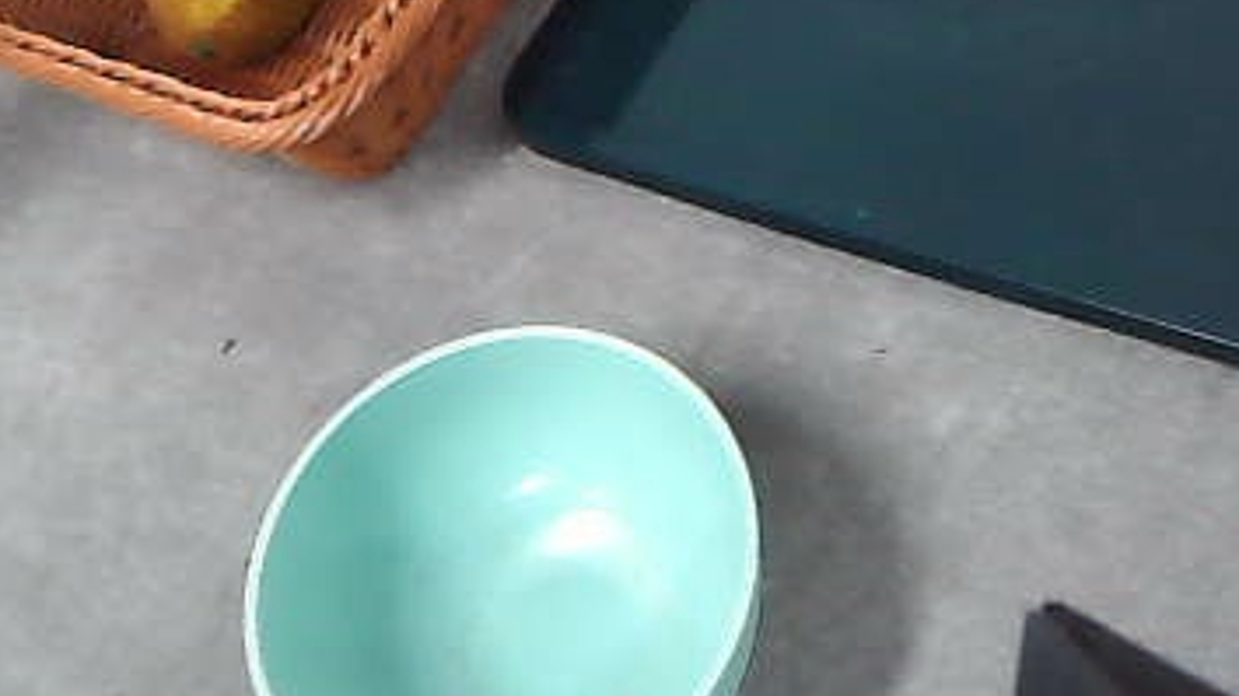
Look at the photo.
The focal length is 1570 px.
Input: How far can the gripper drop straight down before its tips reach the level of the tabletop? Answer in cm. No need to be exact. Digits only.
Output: 25
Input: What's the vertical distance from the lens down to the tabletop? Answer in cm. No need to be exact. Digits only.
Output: 36
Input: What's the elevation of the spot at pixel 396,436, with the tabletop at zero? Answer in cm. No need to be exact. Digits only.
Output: 4
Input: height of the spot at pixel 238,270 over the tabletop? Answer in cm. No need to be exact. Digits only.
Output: 0
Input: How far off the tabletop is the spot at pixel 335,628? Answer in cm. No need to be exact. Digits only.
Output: 3
